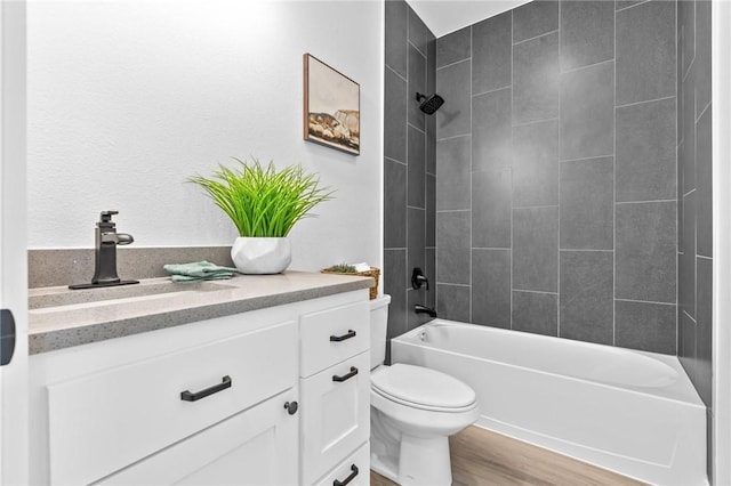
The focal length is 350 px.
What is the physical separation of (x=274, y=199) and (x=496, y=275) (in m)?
1.96

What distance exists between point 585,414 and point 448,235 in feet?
4.98

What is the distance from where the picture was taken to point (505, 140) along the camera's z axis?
2.61 meters

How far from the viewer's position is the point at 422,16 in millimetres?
2676

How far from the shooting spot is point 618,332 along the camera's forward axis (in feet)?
7.20

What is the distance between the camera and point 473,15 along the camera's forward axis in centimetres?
266

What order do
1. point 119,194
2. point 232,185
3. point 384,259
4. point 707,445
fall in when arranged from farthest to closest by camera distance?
1. point 384,259
2. point 707,445
3. point 232,185
4. point 119,194

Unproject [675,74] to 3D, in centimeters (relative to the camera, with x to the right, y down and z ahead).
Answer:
(181, -99, 204)

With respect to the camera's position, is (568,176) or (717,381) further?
(568,176)

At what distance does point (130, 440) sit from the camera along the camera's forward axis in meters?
0.57

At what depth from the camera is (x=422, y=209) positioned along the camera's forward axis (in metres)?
2.74

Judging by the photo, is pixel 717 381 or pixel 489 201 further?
pixel 489 201

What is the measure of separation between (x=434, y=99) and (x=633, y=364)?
213 centimetres

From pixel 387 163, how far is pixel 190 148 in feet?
4.47

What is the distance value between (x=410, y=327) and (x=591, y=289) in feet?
4.01

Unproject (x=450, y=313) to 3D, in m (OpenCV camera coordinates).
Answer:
(0.69, 0.57, 2.84)

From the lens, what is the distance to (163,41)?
115cm

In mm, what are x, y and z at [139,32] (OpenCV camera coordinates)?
(-704, -657, 1086)

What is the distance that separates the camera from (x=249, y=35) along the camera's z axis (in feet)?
4.67

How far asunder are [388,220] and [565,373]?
1520 millimetres

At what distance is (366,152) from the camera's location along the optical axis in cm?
217

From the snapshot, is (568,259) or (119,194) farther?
(568,259)

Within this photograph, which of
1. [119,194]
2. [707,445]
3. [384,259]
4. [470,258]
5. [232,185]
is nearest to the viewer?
[119,194]
